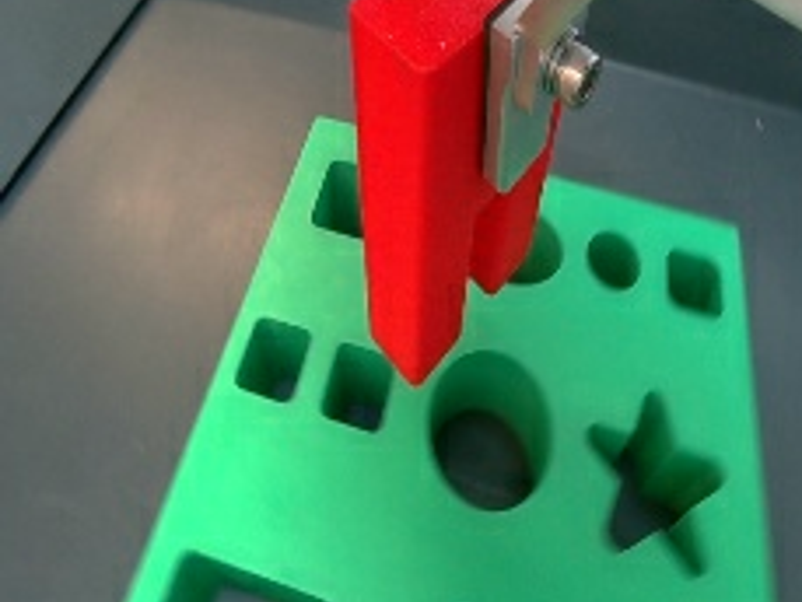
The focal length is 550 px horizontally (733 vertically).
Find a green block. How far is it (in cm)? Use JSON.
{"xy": [323, 512], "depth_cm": 20.9}
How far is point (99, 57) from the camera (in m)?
0.390
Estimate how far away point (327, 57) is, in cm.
39.8
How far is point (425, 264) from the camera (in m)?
0.143
